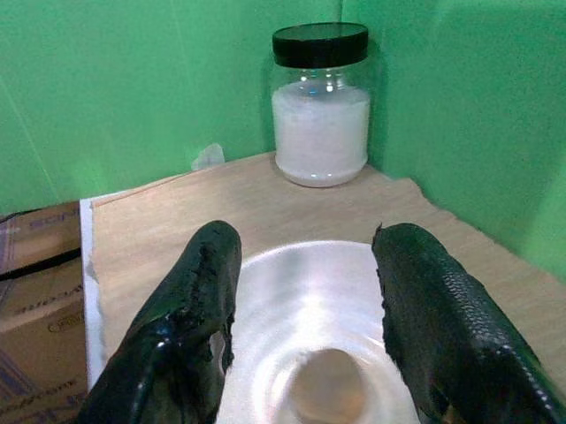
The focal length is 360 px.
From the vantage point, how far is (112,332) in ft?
0.88

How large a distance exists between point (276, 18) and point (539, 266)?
35.3 centimetres

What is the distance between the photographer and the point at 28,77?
359 mm

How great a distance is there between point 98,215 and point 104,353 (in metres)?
0.18

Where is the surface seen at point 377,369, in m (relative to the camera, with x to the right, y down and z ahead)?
(0.057, 0.099, 0.219)

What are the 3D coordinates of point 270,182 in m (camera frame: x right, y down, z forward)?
(-0.016, -0.031, 0.424)

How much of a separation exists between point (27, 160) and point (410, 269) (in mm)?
452

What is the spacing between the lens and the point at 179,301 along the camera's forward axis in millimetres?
65

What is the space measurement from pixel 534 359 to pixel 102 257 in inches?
13.72

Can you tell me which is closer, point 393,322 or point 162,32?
point 393,322

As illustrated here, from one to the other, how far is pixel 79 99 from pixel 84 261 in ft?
0.57

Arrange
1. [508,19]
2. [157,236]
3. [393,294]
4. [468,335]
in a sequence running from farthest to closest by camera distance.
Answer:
[157,236]
[508,19]
[393,294]
[468,335]

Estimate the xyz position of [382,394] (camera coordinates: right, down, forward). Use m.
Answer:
(0.057, 0.108, 0.207)

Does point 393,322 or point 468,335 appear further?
point 393,322

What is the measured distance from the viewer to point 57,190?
16.55 inches

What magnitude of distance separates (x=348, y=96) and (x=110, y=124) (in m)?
0.26

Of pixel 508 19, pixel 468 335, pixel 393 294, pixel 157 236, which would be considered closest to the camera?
pixel 468 335

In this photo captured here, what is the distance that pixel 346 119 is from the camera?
36.9 cm

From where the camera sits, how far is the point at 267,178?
43.1cm

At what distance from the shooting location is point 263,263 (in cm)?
22.7

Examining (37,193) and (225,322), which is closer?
(225,322)

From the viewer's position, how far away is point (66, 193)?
0.42m

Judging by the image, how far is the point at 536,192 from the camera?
0.888 ft
